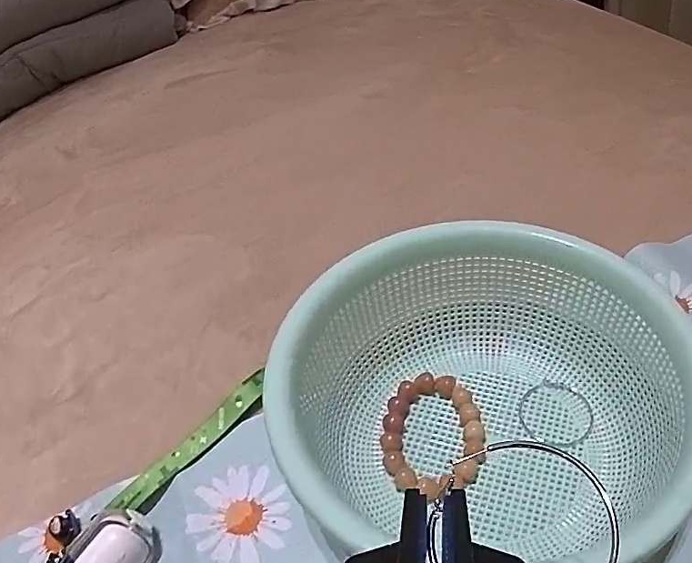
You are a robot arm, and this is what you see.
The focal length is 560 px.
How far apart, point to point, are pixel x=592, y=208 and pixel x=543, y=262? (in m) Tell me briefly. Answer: Measured in 3D, the distance from pixel x=592, y=208 to pixel x=543, y=262 is 0.162 m.
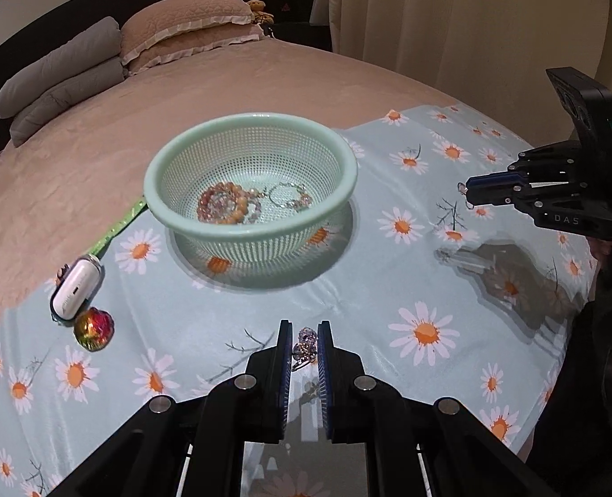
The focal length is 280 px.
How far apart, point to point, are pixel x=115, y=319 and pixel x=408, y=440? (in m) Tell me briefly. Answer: Measured in 3D, the distance from pixel x=115, y=319 to pixel x=408, y=440 is 0.280 m.
